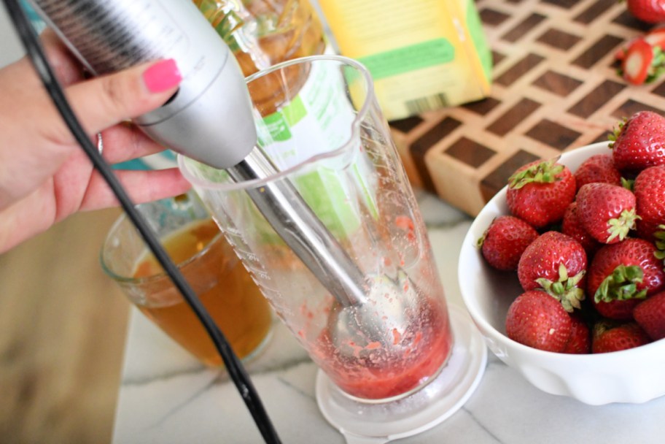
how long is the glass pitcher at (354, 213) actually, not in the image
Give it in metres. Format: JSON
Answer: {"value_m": 0.200}
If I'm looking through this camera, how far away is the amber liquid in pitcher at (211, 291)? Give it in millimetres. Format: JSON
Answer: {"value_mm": 673}
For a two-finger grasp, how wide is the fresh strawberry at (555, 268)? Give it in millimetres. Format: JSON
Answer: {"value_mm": 38}
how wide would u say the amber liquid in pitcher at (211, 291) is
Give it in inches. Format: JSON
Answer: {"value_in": 3.6}
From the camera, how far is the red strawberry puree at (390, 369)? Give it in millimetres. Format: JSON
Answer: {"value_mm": 617}
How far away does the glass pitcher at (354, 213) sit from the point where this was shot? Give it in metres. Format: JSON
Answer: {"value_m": 0.586}
